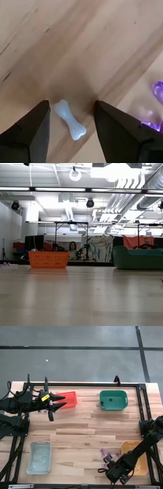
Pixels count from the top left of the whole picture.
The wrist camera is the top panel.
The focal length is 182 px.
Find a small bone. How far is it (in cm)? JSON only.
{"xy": [70, 120], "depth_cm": 10.9}
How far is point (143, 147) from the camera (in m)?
0.057
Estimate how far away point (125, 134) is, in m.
0.068
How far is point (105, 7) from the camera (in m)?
0.103
